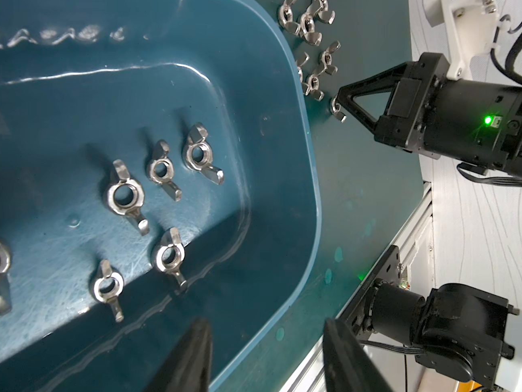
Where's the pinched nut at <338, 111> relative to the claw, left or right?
Right

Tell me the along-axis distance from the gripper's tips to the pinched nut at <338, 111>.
23.8 cm

